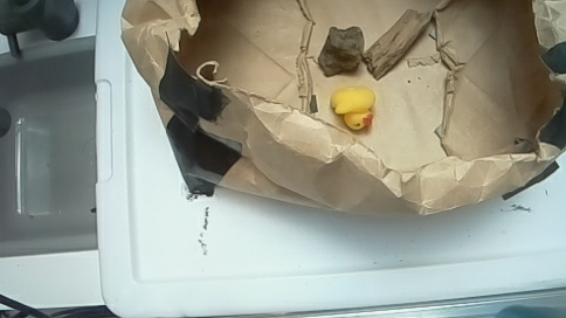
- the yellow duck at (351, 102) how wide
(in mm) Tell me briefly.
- The true width of the yellow duck at (351, 102) is 27 millimeters.
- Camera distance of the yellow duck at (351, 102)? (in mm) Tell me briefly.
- The range from the camera to the yellow duck at (351, 102) is 286 millimeters.
